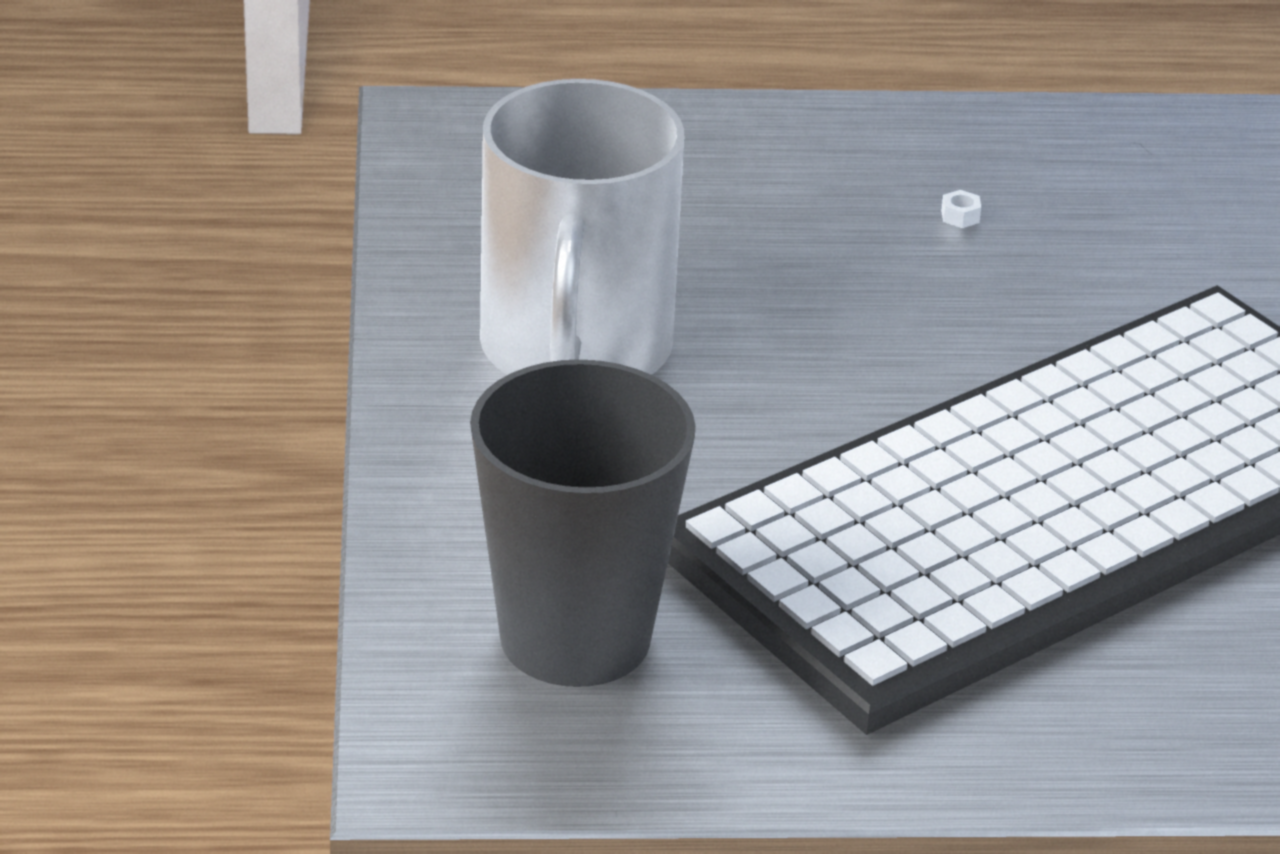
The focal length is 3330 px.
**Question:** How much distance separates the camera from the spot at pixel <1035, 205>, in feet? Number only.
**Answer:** 4.9

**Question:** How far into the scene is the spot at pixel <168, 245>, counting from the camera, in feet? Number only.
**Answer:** 8.5

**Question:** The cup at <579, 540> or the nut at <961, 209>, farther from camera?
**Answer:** nut

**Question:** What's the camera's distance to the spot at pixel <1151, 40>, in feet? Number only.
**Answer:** 9.6

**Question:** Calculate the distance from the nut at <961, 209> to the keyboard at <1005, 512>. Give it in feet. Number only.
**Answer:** 0.8

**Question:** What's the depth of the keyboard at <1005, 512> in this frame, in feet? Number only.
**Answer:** 4.2

